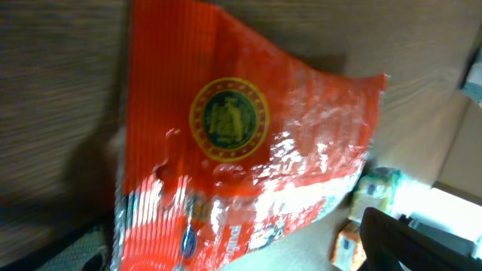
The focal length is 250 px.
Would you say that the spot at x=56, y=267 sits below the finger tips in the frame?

Yes.

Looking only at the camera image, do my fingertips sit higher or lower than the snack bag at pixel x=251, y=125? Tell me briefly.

The fingertips are lower in the camera image.

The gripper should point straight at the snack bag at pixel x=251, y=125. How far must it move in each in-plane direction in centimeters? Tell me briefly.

Move 0 cm right and 4 cm up.

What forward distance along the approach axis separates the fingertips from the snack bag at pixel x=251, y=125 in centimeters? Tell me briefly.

The snack bag at pixel x=251, y=125 is 1 cm ahead.

